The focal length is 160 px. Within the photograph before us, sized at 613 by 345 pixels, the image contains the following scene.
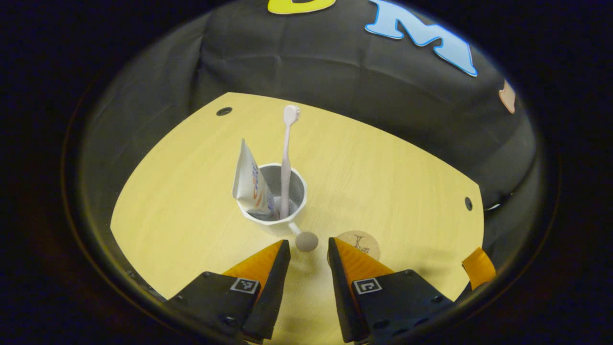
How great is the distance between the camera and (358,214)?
0.955 ft

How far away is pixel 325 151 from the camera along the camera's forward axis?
39.1 centimetres

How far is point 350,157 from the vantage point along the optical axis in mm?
385

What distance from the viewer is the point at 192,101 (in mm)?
705

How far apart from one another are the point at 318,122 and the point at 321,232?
0.368m

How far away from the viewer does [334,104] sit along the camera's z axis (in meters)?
0.530

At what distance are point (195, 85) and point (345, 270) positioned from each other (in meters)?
1.227

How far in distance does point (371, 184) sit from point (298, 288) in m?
0.299

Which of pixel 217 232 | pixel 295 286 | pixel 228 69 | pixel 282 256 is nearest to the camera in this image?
pixel 282 256

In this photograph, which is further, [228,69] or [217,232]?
[228,69]

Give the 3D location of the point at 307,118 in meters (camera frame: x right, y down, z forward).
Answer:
(0.001, -0.211, 0.473)

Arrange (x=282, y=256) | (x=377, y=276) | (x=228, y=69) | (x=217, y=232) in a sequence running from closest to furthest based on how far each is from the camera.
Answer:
(x=377, y=276)
(x=282, y=256)
(x=217, y=232)
(x=228, y=69)

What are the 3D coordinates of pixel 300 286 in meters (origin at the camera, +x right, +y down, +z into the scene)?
(-0.012, 0.224, 0.197)

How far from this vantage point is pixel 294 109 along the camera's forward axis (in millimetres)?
155

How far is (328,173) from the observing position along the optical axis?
1.146 feet

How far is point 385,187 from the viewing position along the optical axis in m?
0.337

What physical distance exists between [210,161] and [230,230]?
0.686 feet

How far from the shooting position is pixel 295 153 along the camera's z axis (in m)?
0.377

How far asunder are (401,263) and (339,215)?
7.66 inches

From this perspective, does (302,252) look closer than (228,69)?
Yes

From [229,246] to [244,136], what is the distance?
328 millimetres

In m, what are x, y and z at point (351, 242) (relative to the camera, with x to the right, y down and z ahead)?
(0.084, 0.146, 0.251)

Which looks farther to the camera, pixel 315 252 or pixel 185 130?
pixel 185 130
